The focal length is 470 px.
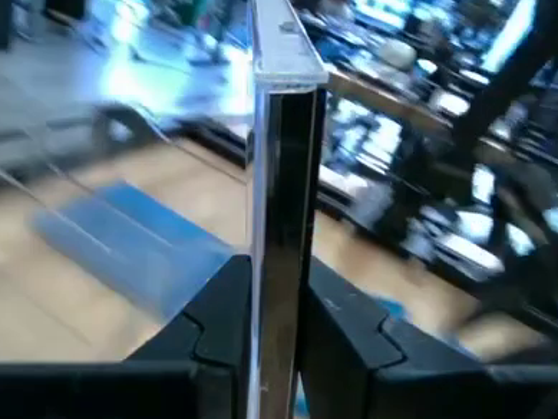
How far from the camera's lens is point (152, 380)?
3.4 centimetres

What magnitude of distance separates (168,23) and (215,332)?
4746mm

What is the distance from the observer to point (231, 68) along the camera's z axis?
431.6cm

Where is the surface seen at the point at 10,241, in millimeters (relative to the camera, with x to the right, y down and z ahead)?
(-253, 31, 415)

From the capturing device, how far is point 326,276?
0.092 meters

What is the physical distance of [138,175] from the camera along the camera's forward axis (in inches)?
24.59

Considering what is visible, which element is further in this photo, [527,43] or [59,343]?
[527,43]

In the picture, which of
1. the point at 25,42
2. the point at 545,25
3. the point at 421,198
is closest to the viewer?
the point at 545,25

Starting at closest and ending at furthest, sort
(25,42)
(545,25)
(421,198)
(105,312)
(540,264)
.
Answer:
(540,264)
(105,312)
(545,25)
(421,198)
(25,42)

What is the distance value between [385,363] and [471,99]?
23.86 inches

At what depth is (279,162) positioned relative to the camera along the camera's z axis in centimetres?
7.0

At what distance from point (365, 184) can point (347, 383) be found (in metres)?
0.829

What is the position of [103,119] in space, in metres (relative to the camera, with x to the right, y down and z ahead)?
(-0.263, -0.134, 0.670)

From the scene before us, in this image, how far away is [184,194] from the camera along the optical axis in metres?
0.629

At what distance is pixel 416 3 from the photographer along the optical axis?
3318mm

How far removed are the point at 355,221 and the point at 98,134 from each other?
0.408 m

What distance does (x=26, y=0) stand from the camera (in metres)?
3.528

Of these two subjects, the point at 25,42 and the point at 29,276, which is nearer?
the point at 29,276

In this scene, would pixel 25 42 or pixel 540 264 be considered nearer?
pixel 540 264

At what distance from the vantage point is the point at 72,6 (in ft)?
12.619

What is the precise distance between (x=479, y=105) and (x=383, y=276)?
0.251 m

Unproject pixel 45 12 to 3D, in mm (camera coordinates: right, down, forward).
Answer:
(-2028, -1713, 3788)

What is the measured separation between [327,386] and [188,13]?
4.693 meters
